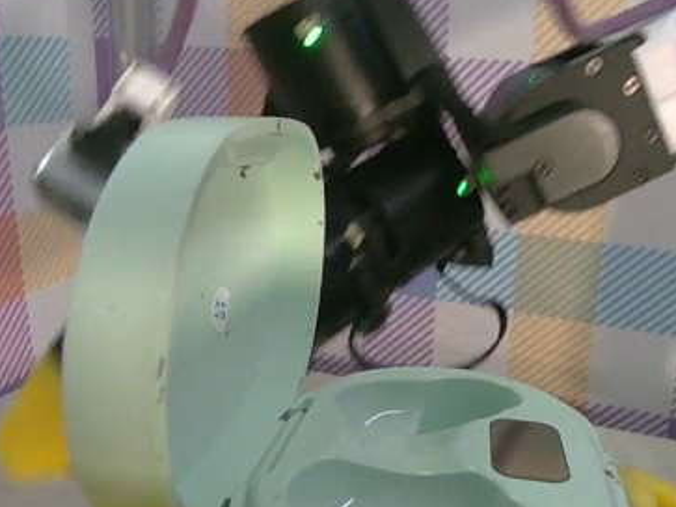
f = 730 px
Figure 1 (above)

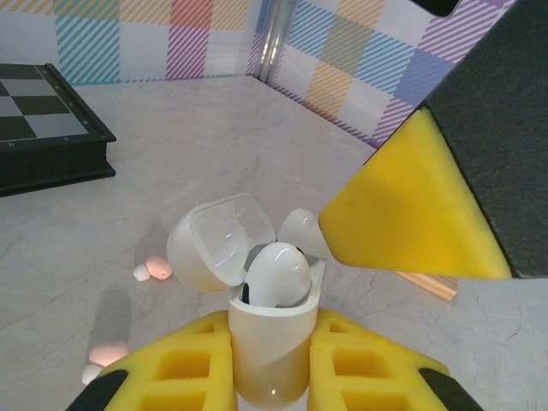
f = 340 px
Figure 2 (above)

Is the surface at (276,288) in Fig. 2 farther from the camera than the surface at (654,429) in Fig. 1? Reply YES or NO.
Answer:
NO
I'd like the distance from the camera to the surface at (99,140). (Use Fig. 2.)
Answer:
12.0 inches
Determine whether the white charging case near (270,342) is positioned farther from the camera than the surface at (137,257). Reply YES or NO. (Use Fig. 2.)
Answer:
NO
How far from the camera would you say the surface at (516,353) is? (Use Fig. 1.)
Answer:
31.0 inches
